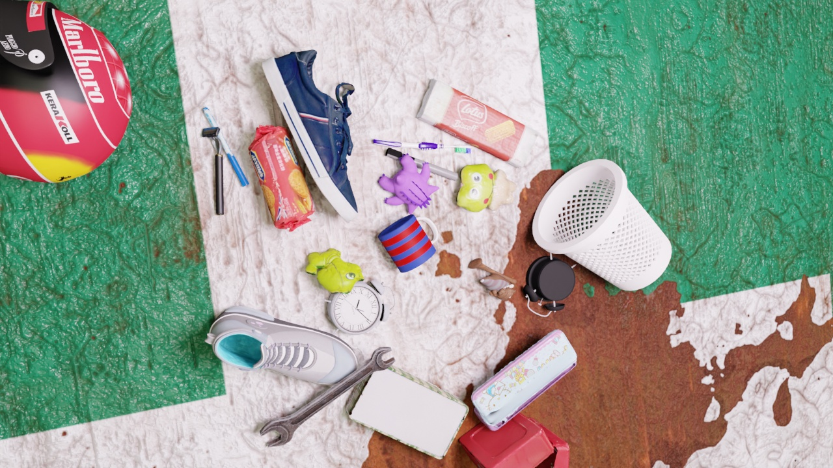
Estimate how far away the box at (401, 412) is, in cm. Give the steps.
Opposite edges: (356, 387), (456, 433)
Physical span across the view ~ 20.0 cm
Span in the image = sqrt((456 - 356)**2 + (433 - 387)**2) = 110 px
Focal length ~ 600 px
Depth = focal length * physical span / span in the image = 600 * 20.0 / 110 = 109.1 cm
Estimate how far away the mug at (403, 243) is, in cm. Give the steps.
Opposite edges: (388, 254), (434, 225)
Physical span across the view ~ 9.7 cm
Span in the image = sqrt((434 - 388)**2 + (254 - 225)**2) = 54 px
Depth = focal length * physical span / span in the image = 600 * 9.7 / 54 = 107.8 cm
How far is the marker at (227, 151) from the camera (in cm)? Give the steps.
Opposite edges: (204, 107), (246, 185)
Physical span across the view ~ 14.7 cm
Span in the image = sqrt((246 - 204)**2 + (185 - 107)**2) = 89 px
Depth = focal length * physical span / span in the image = 600 * 14.7 / 89 = 99.1 cm
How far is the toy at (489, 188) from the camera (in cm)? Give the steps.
Opposite edges: (459, 188), (515, 187)
Physical span across the view ~ 10.3 cm
Span in the image = sqrt((515 - 459)**2 + (188 - 187)**2) = 56 px
Depth = focal length * physical span / span in the image = 600 * 10.3 / 56 = 110.4 cm
